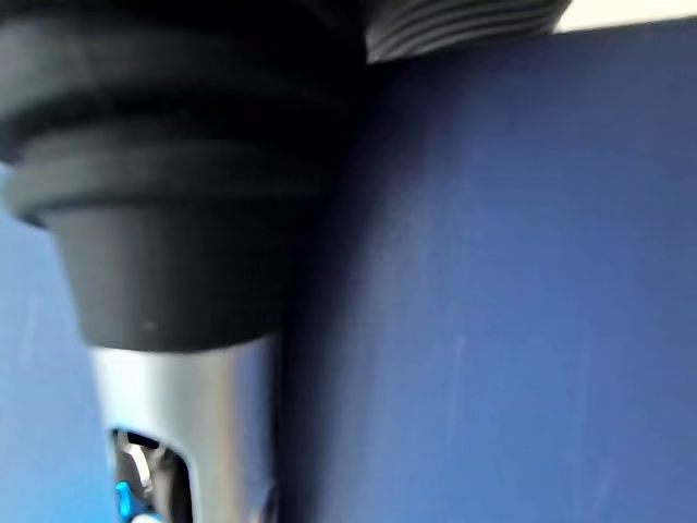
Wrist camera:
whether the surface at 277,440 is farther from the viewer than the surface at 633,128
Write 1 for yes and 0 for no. 1
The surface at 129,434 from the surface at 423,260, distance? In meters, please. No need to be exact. 0.10m.
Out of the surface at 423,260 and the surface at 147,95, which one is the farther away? The surface at 423,260.
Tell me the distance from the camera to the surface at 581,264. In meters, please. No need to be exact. 0.08m.
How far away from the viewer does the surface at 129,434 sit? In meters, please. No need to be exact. 0.09m.
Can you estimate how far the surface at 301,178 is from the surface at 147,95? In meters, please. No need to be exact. 0.04m.
